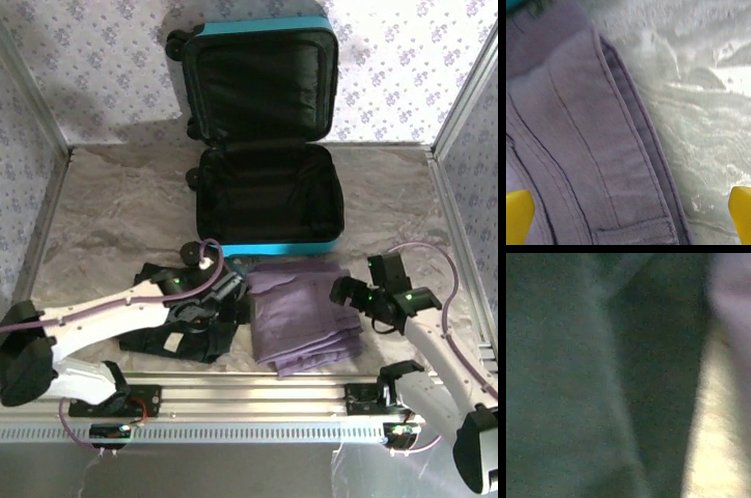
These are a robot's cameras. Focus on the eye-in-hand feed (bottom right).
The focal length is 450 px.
The depth of the spot at (677, 328) is 16.3 centimeters.
As for the spot at (522, 365) and the spot at (720, 376), the farther away is the spot at (720, 376).
Going straight from the spot at (522, 365) to the spot at (677, 328) covers 5.4 centimeters.
Measured from the camera, the spot at (683, 347) is 16.4 centimeters away.
The direct distance between the spot at (700, 349) and the spot at (542, 492) works out to 7.5 centimeters.
